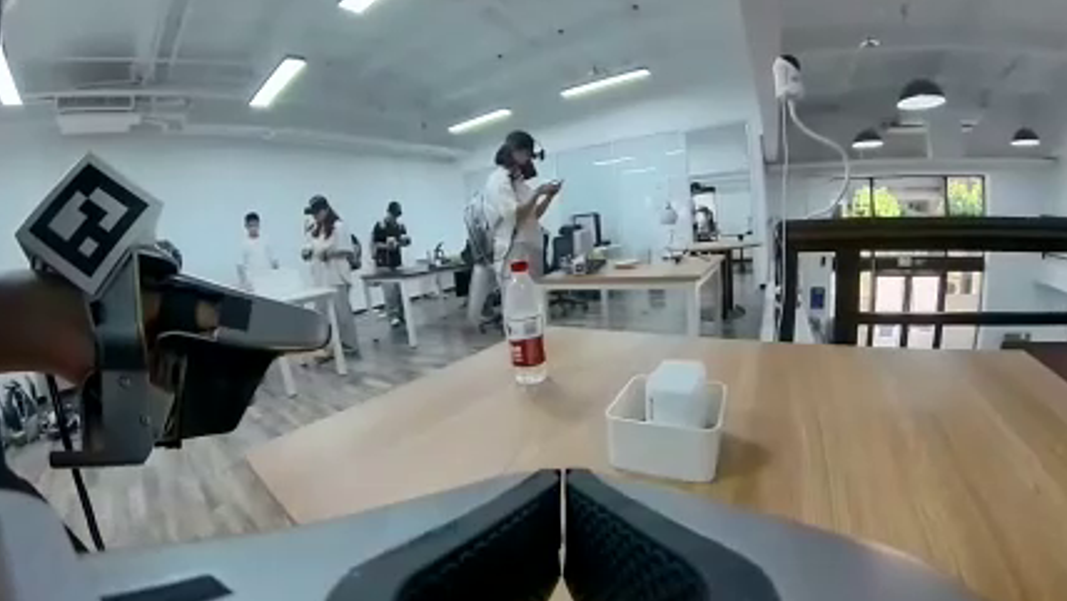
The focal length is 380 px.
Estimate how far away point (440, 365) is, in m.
3.064
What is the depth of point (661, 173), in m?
5.134
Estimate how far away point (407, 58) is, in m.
4.433
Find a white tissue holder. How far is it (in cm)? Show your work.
Position in the image: (671, 452)
Endpoints: (606, 422), (722, 434)
Apparent size = √((722 − 606)² + (434 − 422)²) = 117 px
True size ≈ 12.4 cm
Distance = focal length × true size / apparent size = 380 × 12.4 / 117 = 40.3 cm
